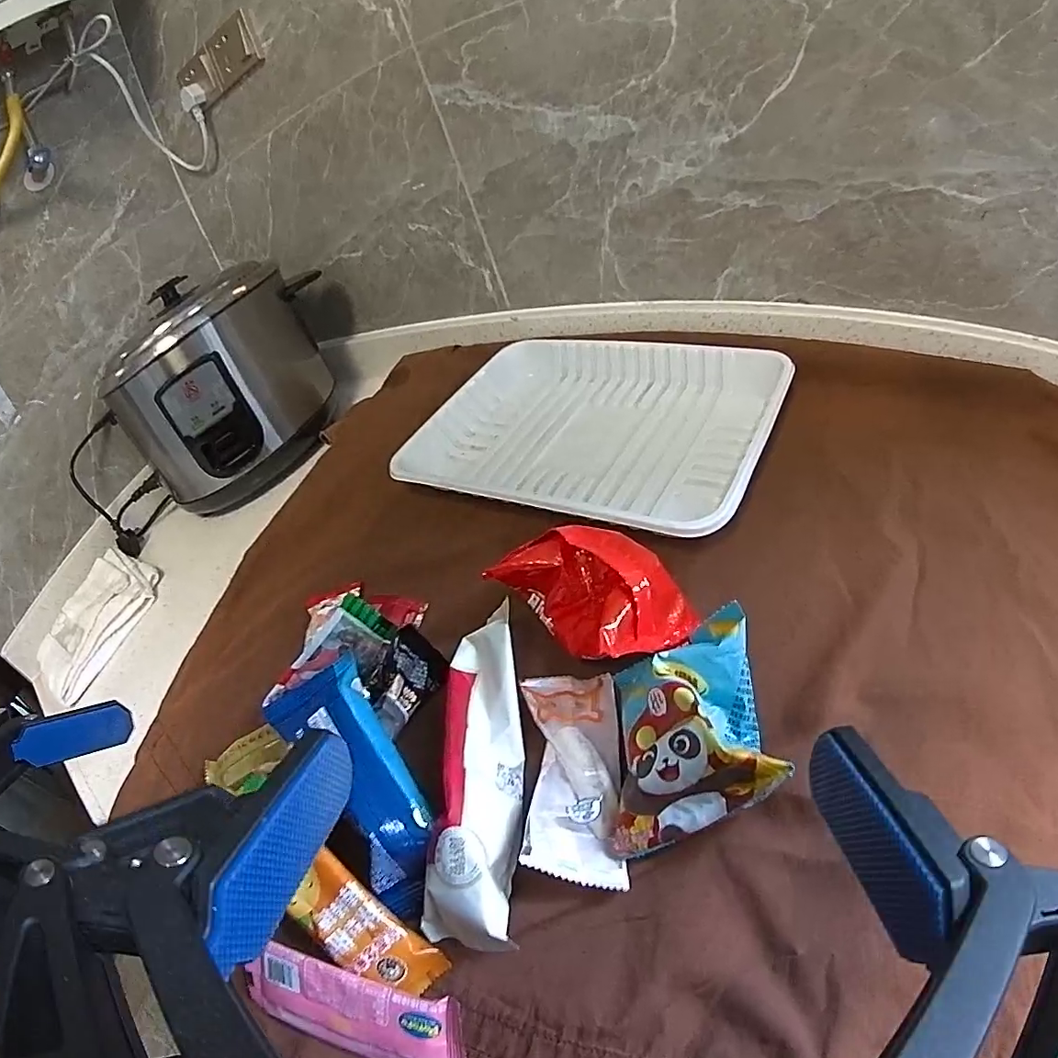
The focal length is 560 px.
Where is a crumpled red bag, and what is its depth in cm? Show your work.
Pixel: (595, 597)
Edge pixels: (555, 638), (641, 544)
Apparent size = √((641 - 555)² + (638 - 544)²) = 127 px
Physical size ≈ 6.4 cm
Depth = focal length × physical size / apparent size = 560 × 6.4 / 127 = 28.2 cm
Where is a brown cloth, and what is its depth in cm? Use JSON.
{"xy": [944, 579], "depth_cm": 26.2}
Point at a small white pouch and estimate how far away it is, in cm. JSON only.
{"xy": [577, 781], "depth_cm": 22.7}
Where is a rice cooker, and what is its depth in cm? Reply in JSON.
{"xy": [219, 395], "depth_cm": 43.1}
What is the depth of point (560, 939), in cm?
19.7
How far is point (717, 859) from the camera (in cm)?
20.6
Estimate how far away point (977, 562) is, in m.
0.261
